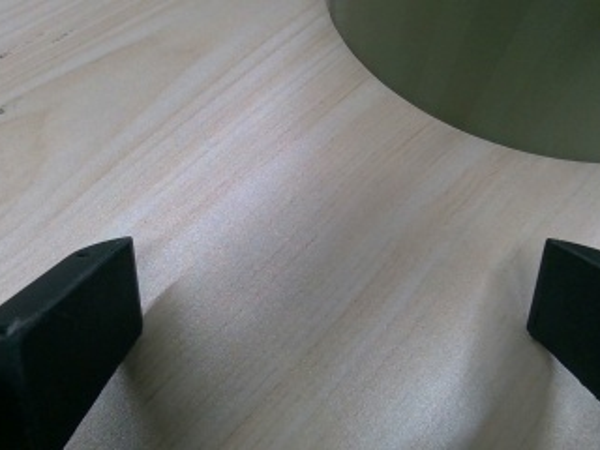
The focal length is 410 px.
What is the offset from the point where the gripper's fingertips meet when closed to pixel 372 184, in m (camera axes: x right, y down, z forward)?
(0.011, -0.019, 0.001)

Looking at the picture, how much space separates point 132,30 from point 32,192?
0.07 m

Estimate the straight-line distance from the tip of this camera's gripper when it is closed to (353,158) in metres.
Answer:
0.03

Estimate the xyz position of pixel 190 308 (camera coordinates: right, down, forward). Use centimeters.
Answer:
(-2.7, 2.0, 9.8)

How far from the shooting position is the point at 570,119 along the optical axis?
102mm

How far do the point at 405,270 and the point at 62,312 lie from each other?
0.07 metres

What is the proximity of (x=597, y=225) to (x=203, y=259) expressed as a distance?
0.344 feet

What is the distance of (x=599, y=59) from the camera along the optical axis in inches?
3.39

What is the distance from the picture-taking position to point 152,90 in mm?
130

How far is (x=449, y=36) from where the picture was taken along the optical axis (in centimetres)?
10.0

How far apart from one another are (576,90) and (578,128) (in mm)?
14

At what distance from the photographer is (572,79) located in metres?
0.09

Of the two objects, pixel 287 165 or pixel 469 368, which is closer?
pixel 469 368

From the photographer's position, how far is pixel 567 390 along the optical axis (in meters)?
0.09

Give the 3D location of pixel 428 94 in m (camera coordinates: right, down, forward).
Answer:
(0.038, -0.038, 0.119)

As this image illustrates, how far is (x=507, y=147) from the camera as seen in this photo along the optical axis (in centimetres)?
12.0

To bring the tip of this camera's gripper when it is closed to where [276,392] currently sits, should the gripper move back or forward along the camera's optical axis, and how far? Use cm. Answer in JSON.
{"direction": "back", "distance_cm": 2.4}

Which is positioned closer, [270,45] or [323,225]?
[323,225]

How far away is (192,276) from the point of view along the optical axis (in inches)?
4.01

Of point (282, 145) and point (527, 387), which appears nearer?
point (527, 387)

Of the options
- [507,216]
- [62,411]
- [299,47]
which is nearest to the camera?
[62,411]

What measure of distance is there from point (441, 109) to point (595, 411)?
85 mm

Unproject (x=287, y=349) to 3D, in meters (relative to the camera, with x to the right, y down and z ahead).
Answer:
(-0.003, 0.029, 0.094)

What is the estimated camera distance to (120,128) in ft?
0.40

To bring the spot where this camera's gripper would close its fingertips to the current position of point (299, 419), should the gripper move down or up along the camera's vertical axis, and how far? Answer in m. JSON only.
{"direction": "down", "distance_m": 0.034}

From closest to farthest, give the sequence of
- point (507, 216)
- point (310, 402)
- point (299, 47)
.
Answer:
point (310, 402) < point (507, 216) < point (299, 47)

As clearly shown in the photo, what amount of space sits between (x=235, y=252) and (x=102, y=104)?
6.8cm
